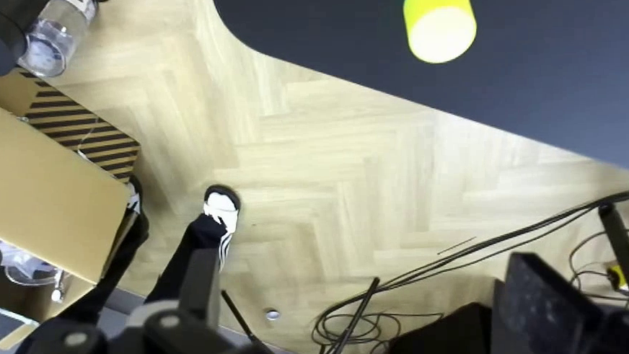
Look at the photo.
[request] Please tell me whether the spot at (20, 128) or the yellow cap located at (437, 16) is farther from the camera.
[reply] The spot at (20, 128)
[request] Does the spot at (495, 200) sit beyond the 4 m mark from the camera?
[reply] No
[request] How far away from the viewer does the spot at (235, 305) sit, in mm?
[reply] Approx. 2169 mm
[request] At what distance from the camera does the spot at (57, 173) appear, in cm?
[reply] Approx. 118.4 cm
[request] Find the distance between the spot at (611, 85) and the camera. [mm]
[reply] Approx. 415 mm
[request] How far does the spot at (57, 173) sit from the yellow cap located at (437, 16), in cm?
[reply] Approx. 114.1 cm
